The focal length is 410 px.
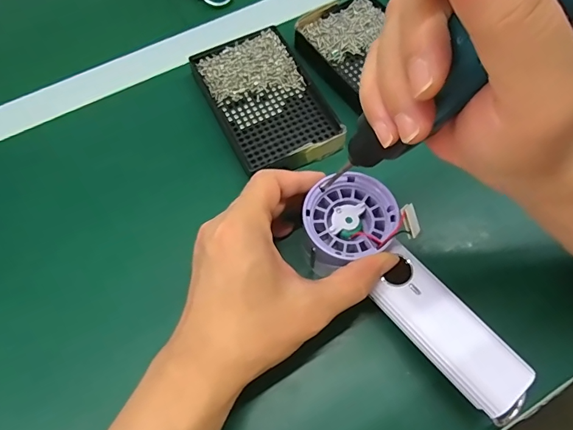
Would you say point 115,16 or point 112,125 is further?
point 115,16

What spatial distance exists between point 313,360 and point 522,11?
0.241 meters

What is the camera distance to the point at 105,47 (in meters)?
1.075

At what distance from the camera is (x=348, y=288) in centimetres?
24.0

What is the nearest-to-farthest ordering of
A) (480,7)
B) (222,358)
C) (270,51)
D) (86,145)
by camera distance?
(480,7) < (222,358) < (270,51) < (86,145)

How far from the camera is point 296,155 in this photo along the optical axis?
33.8cm

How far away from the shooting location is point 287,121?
0.357m

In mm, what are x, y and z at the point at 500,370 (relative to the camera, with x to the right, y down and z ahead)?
(128, 92, 243)

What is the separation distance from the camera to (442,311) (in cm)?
25.7

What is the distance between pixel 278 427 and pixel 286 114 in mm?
244

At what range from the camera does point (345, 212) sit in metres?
0.281

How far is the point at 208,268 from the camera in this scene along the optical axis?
0.230 meters

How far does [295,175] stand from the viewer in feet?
0.892

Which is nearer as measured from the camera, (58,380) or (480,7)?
(480,7)

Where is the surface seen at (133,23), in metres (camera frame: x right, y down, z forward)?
(-0.402, -0.505, 1.092)

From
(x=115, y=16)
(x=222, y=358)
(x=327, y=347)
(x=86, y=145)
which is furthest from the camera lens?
(x=115, y=16)

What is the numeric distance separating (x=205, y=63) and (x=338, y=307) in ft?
0.844

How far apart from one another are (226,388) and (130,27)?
3.679 ft

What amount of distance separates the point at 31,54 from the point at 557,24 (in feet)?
3.585

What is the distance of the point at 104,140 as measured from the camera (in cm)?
42.9

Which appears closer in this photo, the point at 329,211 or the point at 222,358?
the point at 222,358

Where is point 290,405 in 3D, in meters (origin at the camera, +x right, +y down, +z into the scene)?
(0.003, 0.129, 0.279)

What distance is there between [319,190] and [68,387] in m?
0.250
